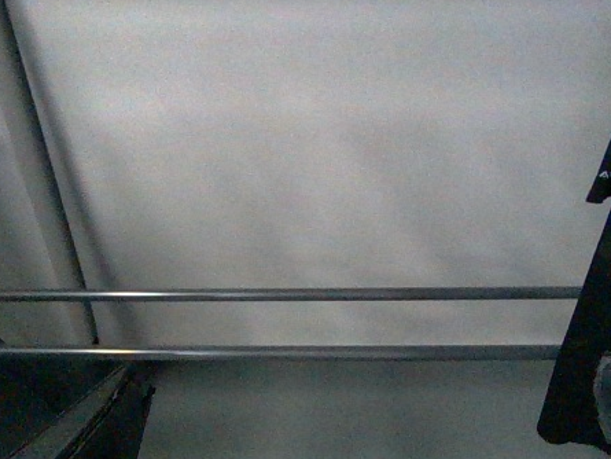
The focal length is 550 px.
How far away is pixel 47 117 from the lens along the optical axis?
1229mm

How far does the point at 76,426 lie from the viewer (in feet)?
0.261

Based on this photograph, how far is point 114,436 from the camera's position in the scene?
0.278 feet

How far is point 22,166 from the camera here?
1200 mm

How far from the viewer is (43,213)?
4.175ft

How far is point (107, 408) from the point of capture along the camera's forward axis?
84 millimetres

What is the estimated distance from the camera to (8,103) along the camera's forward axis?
1.150 meters
